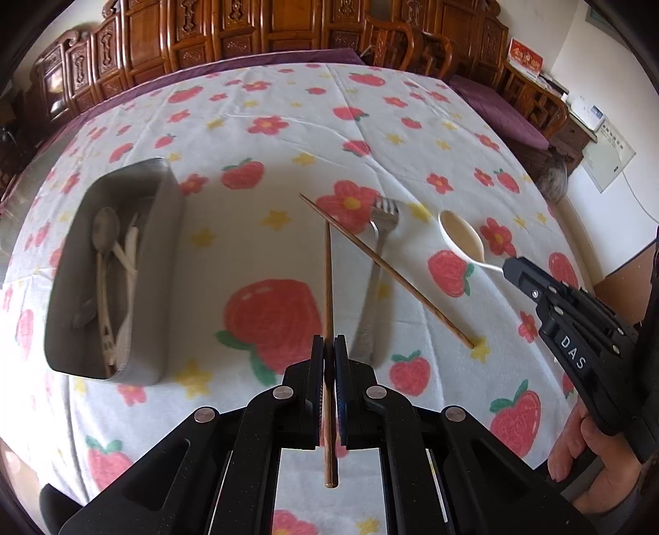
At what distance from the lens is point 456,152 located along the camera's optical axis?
0.31 metres

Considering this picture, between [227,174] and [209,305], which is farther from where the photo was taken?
[227,174]

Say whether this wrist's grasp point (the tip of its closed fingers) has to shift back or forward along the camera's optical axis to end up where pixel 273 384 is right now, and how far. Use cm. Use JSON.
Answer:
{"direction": "forward", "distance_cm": 4.1}

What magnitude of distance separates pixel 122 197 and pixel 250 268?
0.20m

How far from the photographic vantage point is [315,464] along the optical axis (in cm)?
14.8

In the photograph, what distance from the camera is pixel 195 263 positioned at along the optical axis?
0.20 m

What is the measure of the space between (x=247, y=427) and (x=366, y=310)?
0.15 metres

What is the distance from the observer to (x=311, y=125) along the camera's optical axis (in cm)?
30.2

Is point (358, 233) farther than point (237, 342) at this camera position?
Yes

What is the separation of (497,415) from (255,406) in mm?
218

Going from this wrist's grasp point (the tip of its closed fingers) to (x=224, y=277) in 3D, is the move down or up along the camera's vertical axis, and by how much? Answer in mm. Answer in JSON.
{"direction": "up", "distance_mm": 37}

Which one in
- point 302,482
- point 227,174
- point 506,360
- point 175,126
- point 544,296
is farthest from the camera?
point 175,126

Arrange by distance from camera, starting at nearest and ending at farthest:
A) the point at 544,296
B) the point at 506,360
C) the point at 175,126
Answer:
1. the point at 544,296
2. the point at 506,360
3. the point at 175,126

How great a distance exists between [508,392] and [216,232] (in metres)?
0.32

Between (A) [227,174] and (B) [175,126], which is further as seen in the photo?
(B) [175,126]

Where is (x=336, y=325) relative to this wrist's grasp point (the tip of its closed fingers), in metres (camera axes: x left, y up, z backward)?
(-0.006, -0.001, -0.063)

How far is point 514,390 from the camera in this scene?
0.584 ft

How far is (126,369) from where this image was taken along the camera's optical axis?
4.57 inches

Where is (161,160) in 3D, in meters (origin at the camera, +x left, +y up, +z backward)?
(0.164, 0.117, -0.188)

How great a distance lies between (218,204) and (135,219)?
0.344 feet

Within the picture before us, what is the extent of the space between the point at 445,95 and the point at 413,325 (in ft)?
1.84

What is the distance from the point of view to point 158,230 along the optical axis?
0.566 ft

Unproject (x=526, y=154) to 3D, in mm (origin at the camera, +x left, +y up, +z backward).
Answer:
(-834, 530, -725)

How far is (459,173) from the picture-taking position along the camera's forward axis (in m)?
0.29

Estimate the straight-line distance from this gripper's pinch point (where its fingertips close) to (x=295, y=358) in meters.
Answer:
0.06

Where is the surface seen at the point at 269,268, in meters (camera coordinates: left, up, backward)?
(0.050, 0.010, -0.209)

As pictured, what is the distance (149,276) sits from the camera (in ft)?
0.51
